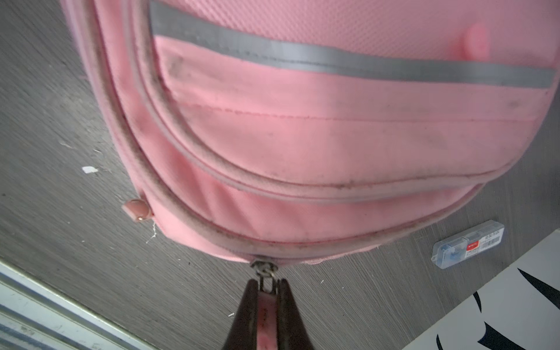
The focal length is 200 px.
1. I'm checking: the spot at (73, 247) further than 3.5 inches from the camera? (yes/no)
Yes
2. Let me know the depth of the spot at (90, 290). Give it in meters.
Somewhere near 0.216 meters.
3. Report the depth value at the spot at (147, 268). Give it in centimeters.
Approximately 22.3 centimeters.
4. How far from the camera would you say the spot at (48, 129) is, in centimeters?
It's about 16.5 centimeters away.
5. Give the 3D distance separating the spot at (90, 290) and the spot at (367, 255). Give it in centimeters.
Straight line: 35.7 centimeters.
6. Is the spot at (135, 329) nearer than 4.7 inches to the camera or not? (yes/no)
No
